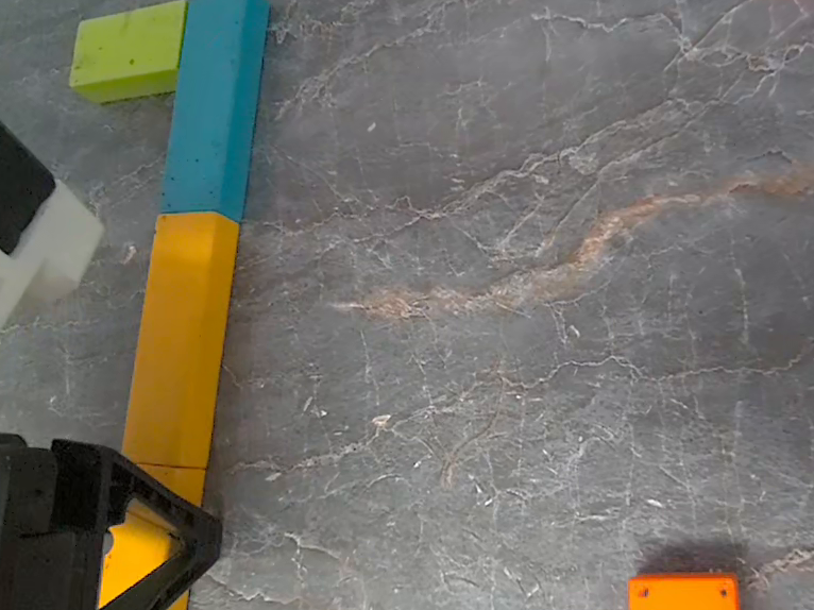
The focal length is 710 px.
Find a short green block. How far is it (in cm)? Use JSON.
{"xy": [125, 52], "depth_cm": 30.2}
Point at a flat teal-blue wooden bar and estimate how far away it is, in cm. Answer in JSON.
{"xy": [213, 100], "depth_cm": 28.1}
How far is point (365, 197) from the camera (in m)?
0.267
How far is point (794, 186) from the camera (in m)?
0.216
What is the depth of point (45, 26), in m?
0.345
